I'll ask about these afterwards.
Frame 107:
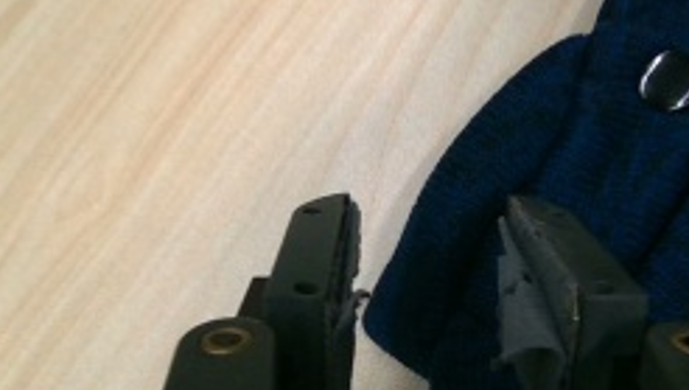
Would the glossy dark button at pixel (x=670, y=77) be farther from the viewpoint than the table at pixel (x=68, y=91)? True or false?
False.
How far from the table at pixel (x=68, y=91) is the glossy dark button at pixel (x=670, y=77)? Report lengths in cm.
That's roughly 16.6 cm.
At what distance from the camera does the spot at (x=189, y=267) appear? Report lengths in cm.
Close to 16.3 cm.
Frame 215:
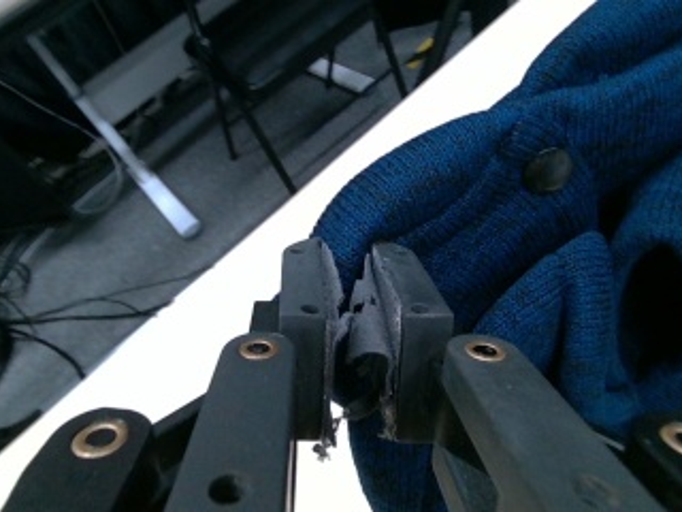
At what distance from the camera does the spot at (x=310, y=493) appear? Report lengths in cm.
About 28.4 cm from the camera.
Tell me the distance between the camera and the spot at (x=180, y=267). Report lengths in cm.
Roughly 140.6 cm from the viewpoint.
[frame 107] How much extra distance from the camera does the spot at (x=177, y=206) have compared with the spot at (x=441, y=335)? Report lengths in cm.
My estimate is 3.8 cm.
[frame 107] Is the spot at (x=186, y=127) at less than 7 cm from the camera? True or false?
False.
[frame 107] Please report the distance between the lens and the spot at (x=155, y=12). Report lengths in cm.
Its depth is about 19.0 cm.
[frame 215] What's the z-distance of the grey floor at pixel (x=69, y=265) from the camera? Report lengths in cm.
Looks like 156.3 cm.
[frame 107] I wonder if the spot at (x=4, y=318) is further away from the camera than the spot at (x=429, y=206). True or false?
True.
